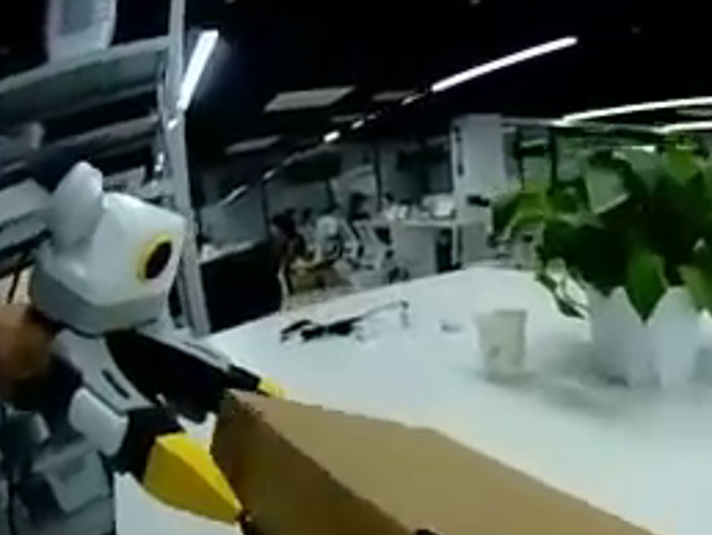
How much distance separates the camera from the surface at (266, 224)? 6.8 metres.
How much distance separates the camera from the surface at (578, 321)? 1.0 metres.
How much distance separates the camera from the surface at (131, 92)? 2.4 metres.
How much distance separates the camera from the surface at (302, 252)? 6.4 metres.
